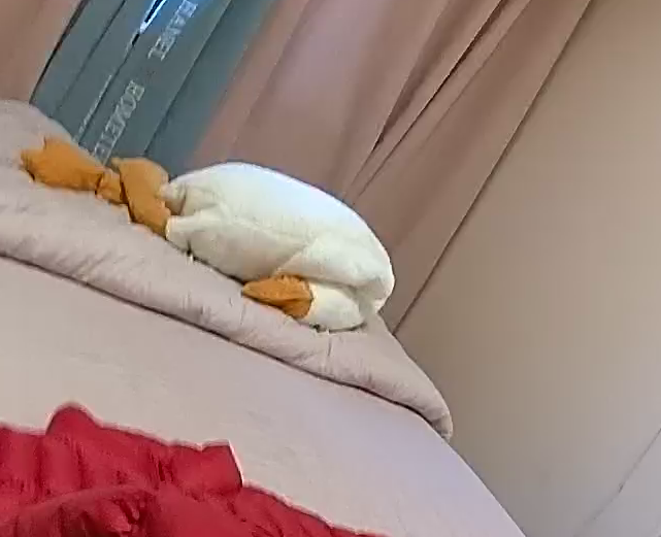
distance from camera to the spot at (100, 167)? 47.9 inches
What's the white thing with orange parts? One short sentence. It's a plush toy that looks like a goose or duck.
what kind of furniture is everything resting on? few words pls a bed
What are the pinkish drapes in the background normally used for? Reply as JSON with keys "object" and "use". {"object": "curtain", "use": "covering a window to block light and give privacy"}
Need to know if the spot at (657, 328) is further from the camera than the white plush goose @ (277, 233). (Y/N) Y
